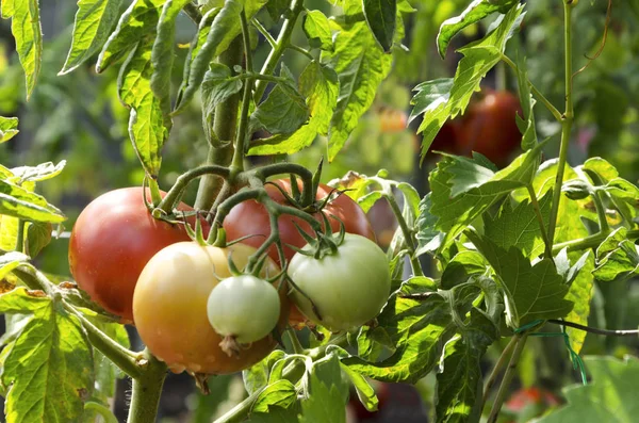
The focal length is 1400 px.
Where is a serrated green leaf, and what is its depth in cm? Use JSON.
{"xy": [468, 77], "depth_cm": 75.2}
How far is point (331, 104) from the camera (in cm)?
79.8
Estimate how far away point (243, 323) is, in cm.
63.6
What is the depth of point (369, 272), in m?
0.67
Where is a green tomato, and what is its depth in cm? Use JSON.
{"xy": [342, 283], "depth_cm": 66.2}
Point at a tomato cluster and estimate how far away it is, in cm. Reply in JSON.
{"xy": [213, 286], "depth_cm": 66.2}
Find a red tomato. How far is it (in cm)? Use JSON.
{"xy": [289, 233], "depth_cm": 71.9}
